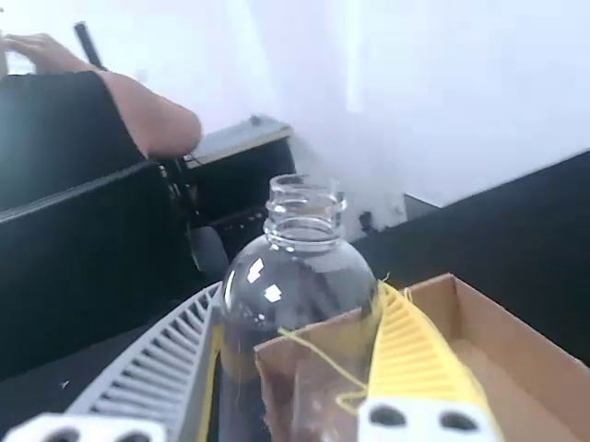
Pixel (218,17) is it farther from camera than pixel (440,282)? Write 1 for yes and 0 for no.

1

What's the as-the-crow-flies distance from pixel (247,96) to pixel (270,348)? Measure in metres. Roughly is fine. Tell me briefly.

Roughly 1.4m.

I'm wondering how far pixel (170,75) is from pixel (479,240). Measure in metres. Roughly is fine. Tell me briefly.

My estimate is 1.3m.

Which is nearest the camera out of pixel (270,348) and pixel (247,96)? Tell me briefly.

I'd say pixel (270,348).

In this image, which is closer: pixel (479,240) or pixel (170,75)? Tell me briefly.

That would be pixel (479,240).

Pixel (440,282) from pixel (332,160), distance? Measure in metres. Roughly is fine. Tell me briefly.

Around 1.2m, point to point.

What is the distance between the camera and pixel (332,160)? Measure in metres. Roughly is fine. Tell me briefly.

About 1.5m from the camera.

